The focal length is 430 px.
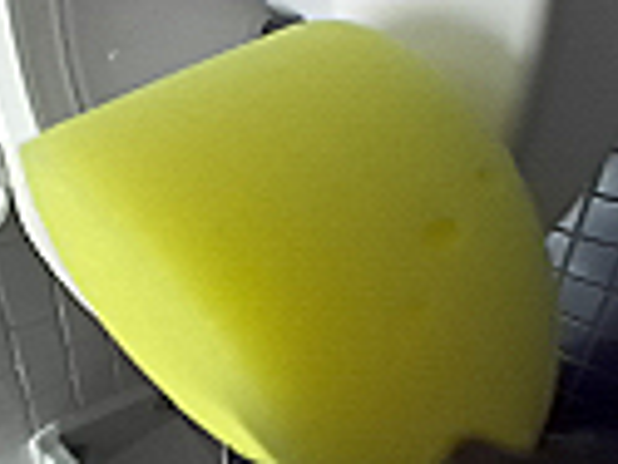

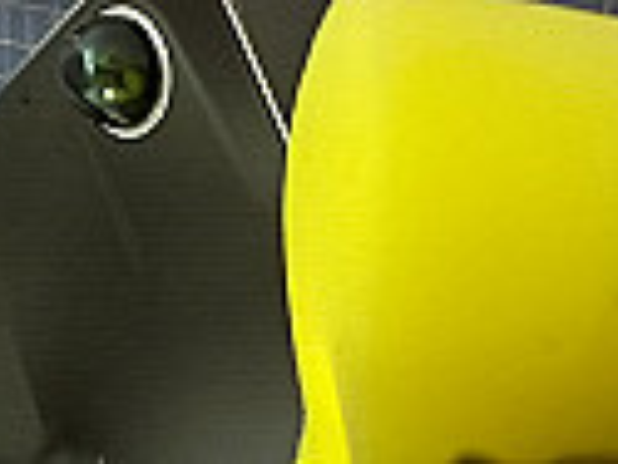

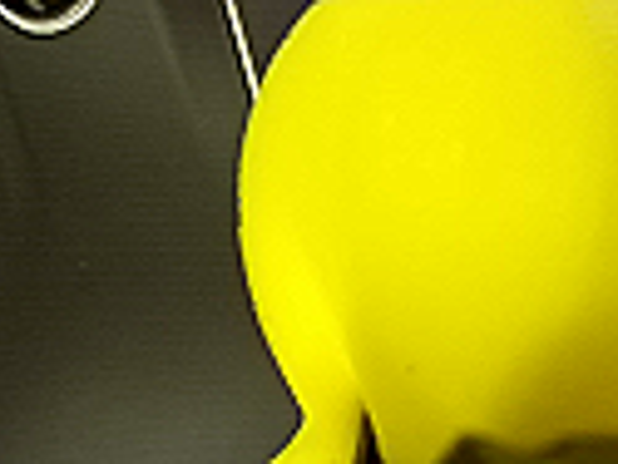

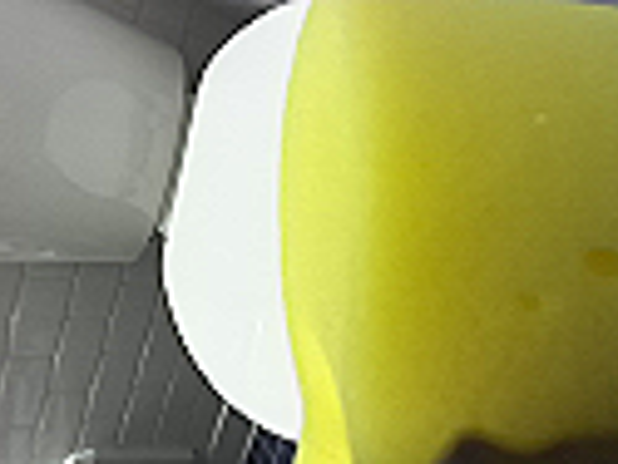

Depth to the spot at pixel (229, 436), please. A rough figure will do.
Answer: The camera is separated from the spot at pixel (229, 436) by 1154 mm.
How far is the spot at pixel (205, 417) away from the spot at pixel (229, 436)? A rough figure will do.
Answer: The vector from the spot at pixel (205, 417) to the spot at pixel (229, 436) has a length of 117 mm.
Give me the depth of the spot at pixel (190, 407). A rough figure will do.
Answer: From the lens, the spot at pixel (190, 407) is about 1054 mm away.
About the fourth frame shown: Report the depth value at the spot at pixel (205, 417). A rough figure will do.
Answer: The spot at pixel (205, 417) has a depth from the camera of 1088 mm.
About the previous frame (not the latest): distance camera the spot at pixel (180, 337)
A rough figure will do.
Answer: From where the picture was taken, the spot at pixel (180, 337) is about 142 mm away.
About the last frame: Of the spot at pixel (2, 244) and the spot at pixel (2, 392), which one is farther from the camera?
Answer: As for the spot at pixel (2, 392) and the spot at pixel (2, 244), the farther away is the spot at pixel (2, 392).
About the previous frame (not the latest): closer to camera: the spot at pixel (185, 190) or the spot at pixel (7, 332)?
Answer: Comparing the spot at pixel (185, 190) and the spot at pixel (7, 332), the smaller distance from the camera belongs to the spot at pixel (185, 190).
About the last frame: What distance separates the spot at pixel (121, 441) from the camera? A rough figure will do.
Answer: Seen from the camera, the spot at pixel (121, 441) lies at a depth of 990 mm.
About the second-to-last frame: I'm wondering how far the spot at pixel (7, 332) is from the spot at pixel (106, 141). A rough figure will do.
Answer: The vector from the spot at pixel (106, 141) to the spot at pixel (7, 332) has a length of 81 mm.
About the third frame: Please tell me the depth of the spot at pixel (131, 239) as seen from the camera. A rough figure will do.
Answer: The photo places the spot at pixel (131, 239) at a depth of 146 mm.
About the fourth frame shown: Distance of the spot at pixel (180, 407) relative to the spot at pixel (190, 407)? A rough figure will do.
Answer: From the spot at pixel (190, 407) to the spot at pixel (180, 407) it is 25 mm.
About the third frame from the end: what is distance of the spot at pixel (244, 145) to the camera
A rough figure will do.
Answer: The range from the camera to the spot at pixel (244, 145) is 163 mm.
